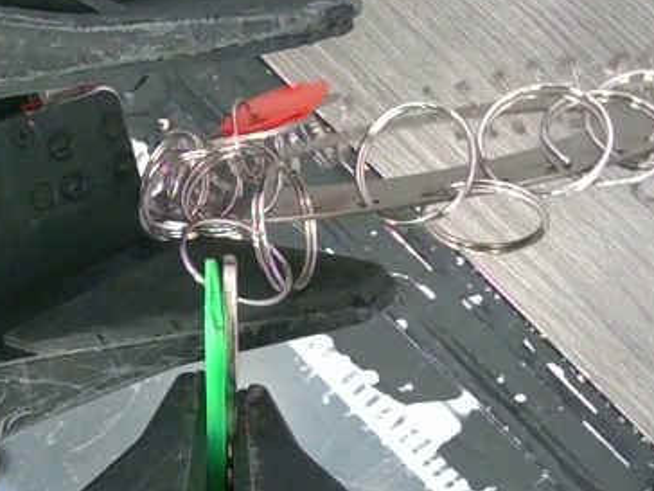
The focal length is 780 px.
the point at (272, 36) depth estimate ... 13 centimeters
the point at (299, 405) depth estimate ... 55 centimeters
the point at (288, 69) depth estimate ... 49 centimeters
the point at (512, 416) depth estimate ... 50 centimeters
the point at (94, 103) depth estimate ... 18 centimeters
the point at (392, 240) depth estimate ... 50 centimeters
